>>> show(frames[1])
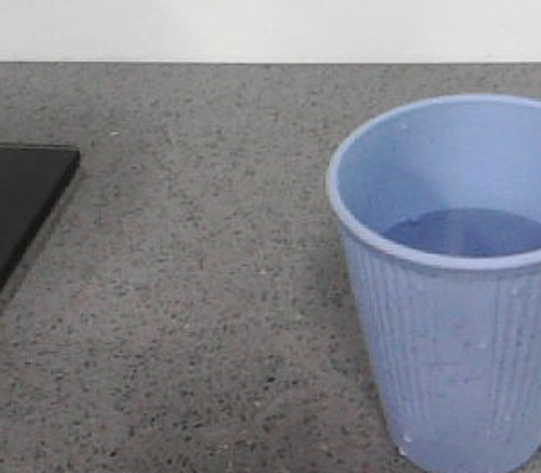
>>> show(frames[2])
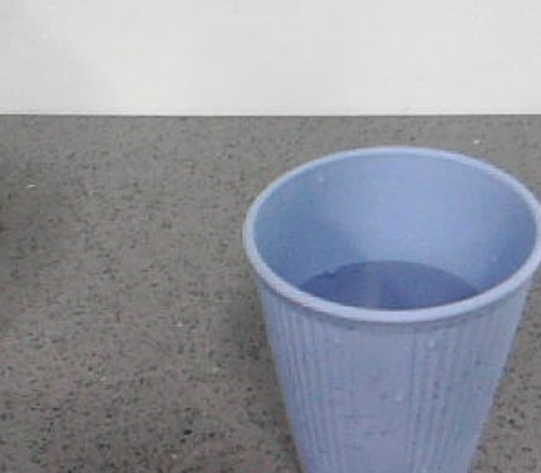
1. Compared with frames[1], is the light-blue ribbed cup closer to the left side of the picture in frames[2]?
Yes
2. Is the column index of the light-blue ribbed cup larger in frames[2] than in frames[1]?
No
